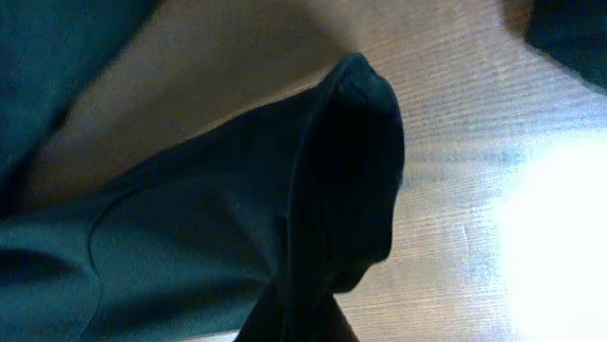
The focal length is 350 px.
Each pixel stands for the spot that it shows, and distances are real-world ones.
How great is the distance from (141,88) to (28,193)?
0.150m

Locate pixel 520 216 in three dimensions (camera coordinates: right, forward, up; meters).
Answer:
(0.109, 0.174, -0.023)

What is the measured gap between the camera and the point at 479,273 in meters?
0.190

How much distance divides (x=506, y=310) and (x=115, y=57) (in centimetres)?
27.0

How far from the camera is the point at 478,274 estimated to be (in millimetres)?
191

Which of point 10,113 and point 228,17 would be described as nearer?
point 228,17

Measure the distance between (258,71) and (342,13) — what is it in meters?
0.052

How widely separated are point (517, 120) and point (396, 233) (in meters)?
0.082

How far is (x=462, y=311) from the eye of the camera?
0.659 feet

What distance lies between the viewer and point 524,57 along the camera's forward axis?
5.93 inches

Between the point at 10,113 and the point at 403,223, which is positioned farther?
the point at 10,113

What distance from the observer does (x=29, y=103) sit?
0.225 m

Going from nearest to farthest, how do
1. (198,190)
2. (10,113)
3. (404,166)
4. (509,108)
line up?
(509,108) → (404,166) → (198,190) → (10,113)

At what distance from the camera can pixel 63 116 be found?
230mm

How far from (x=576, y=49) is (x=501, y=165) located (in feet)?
0.193

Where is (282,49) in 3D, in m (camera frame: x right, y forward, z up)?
(-0.011, 0.176, 0.063)

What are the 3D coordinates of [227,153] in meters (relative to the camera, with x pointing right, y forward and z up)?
(-0.044, 0.197, 0.010)

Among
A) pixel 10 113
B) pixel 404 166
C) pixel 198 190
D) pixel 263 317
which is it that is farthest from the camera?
pixel 10 113

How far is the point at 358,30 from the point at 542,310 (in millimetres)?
178

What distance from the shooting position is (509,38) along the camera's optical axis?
0.490ft

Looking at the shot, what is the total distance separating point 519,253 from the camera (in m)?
0.181

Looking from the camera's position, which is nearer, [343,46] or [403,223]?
[343,46]

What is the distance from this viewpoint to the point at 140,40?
195 mm
